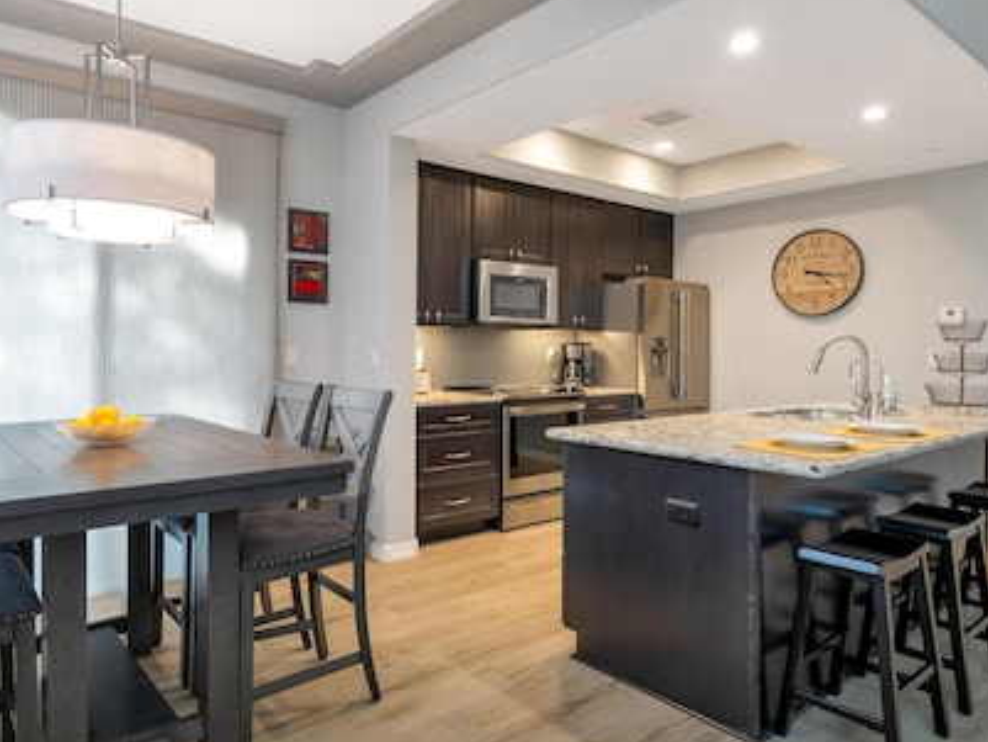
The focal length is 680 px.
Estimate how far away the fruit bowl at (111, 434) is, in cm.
222.1
